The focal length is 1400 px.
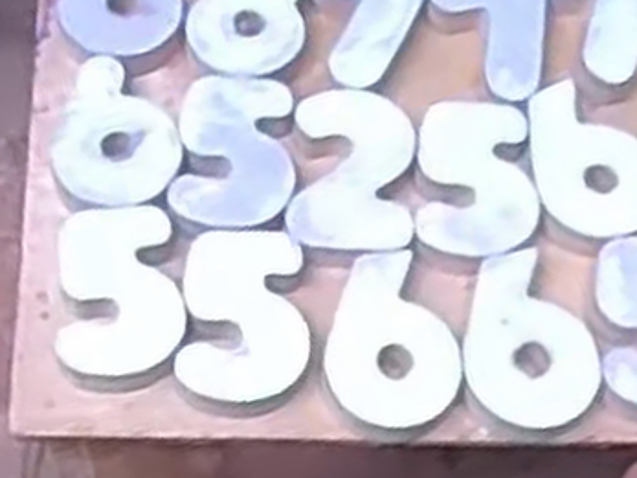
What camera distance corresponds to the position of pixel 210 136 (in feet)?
1.65

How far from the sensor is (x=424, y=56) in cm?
55.2

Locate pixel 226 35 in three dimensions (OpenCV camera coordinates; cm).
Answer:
(-3.5, -7.7, 52.6)

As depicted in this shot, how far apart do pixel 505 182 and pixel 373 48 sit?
0.235ft

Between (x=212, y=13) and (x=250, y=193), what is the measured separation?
3.17 inches

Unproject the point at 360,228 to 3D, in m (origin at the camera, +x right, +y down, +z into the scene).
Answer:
(0.015, -0.004, 0.492)

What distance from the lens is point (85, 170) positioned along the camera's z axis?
19.42 inches

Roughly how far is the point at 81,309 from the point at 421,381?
11.6 cm

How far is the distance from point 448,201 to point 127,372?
0.13 metres

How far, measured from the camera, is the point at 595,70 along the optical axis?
53.3 cm

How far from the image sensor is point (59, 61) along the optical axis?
1.738ft

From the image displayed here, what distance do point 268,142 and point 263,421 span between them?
0.10m

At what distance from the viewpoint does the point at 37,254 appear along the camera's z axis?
0.49m

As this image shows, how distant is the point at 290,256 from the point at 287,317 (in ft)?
0.08

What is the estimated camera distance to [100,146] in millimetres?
498

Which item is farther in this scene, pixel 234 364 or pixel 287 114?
pixel 287 114

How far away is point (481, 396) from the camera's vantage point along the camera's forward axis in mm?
466

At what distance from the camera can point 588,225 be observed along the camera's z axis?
0.50 m

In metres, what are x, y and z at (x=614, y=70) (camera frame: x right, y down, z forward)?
(0.111, -0.063, 0.533)
